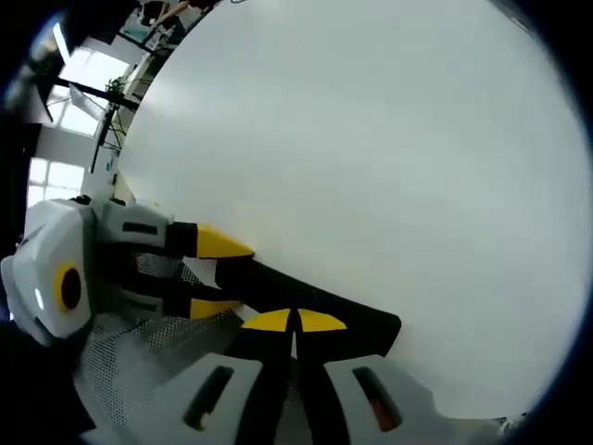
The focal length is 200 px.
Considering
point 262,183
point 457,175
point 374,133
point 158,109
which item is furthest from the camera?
point 158,109

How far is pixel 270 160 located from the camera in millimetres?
171

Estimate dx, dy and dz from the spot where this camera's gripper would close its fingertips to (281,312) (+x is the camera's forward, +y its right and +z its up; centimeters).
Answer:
(-1.9, -2.0, 0.2)

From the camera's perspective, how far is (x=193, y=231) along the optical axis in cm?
12.8

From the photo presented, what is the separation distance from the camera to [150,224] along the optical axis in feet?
0.368

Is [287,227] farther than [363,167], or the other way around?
[287,227]

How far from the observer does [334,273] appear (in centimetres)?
14.0

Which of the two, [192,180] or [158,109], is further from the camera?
[158,109]

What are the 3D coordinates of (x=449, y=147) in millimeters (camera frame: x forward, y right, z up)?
(106, 117, 57)

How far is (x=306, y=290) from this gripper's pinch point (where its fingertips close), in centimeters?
1.4

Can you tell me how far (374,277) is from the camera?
0.418 feet

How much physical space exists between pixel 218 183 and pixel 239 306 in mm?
130

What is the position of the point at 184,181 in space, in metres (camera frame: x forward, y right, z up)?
(0.227, -0.147, 0.056)

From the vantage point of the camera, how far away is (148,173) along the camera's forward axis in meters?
0.293

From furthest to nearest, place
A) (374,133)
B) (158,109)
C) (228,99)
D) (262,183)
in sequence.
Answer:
(158,109) > (228,99) > (262,183) > (374,133)

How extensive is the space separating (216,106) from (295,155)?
15.8 cm

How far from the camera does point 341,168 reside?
143 mm

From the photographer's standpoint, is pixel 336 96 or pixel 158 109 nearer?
pixel 336 96

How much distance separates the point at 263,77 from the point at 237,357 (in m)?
0.261

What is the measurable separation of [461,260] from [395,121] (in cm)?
11.6

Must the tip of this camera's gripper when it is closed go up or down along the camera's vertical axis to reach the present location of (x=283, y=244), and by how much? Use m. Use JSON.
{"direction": "up", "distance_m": 0.038}

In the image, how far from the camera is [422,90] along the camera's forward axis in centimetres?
11.3

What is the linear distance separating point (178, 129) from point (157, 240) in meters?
0.240

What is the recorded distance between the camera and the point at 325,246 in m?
0.145

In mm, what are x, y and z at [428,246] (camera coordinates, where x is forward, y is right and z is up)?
(112, 92, -16)

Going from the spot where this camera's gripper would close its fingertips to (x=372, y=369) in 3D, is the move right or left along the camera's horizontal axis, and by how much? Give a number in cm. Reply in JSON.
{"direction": "right", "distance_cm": 1.8}

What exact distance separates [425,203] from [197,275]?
0.233 metres
